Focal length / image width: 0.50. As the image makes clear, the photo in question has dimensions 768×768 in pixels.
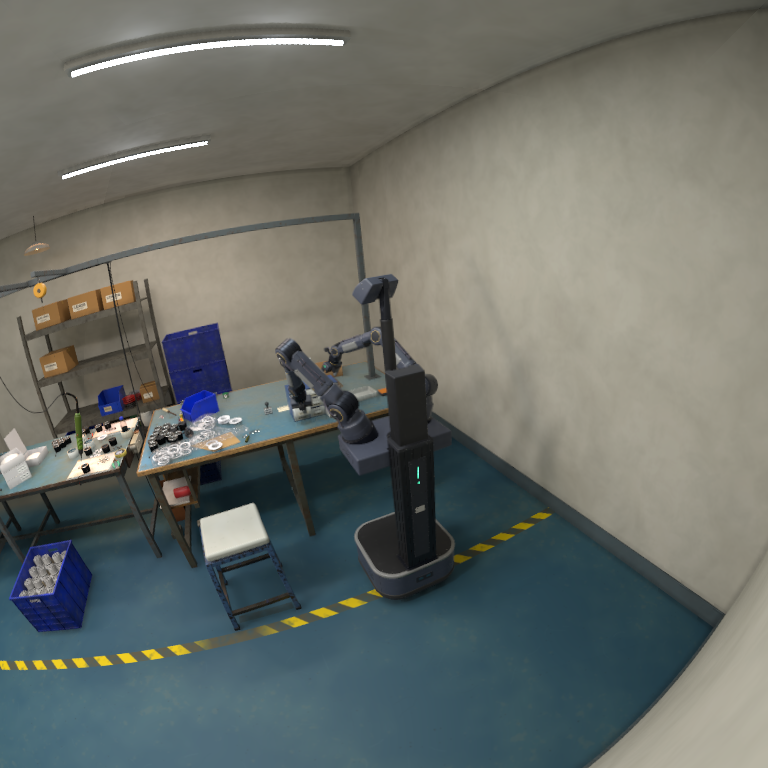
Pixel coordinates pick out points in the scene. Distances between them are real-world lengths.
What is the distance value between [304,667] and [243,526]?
77.3 centimetres

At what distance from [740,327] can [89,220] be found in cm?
544.0

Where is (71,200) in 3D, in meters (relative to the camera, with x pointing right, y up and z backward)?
(-3.095, 1.817, -2.579)

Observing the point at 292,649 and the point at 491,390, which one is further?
the point at 491,390

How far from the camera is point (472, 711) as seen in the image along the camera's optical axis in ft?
3.876

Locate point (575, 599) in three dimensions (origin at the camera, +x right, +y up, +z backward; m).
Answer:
(1.029, -1.158, -1.649)

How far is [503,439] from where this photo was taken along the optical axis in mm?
2774

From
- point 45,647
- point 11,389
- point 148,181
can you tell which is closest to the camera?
point 45,647

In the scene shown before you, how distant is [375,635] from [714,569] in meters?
1.758

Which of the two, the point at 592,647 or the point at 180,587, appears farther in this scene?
the point at 180,587

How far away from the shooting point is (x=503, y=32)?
3.854 ft

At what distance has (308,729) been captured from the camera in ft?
3.751

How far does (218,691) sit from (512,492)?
2.284 m

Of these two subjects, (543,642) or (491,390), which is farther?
(491,390)

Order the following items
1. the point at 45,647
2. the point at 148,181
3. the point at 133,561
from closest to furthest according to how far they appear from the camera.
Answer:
1. the point at 45,647
2. the point at 133,561
3. the point at 148,181

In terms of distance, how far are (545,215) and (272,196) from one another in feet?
10.813

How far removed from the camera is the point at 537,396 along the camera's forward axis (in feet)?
7.657

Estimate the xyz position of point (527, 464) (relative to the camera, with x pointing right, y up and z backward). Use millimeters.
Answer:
(1025, -575, -2559)

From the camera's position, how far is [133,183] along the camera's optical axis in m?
2.843

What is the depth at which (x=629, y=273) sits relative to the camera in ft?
4.937

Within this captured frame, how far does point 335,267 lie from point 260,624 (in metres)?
3.965

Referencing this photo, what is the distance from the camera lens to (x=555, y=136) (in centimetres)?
161.5

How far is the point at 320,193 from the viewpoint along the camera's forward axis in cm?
419.8
